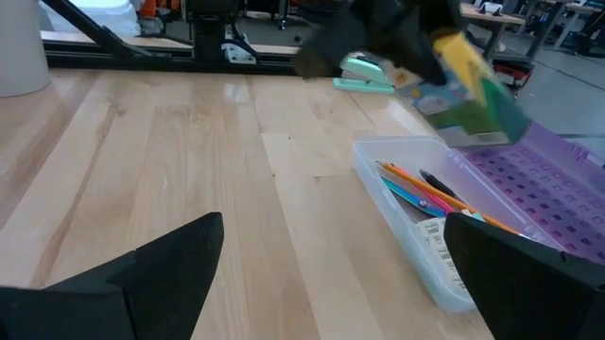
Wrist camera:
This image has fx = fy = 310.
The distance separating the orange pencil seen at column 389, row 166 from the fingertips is 28 centimeters.
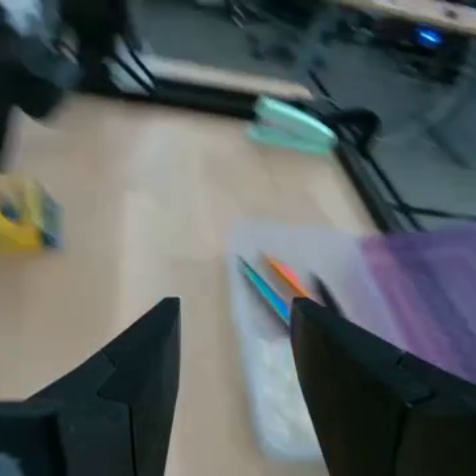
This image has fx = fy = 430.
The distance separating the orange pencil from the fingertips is 30 centimeters.
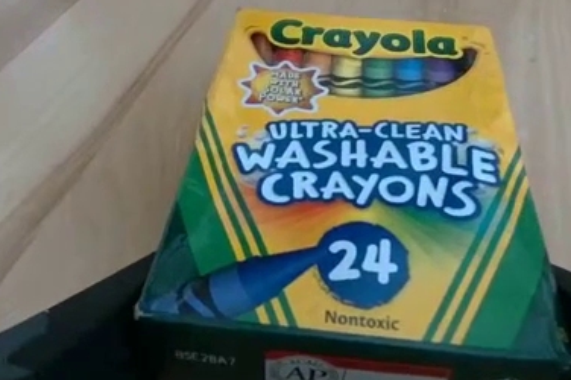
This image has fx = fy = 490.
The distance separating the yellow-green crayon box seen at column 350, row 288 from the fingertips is 3 centimeters.
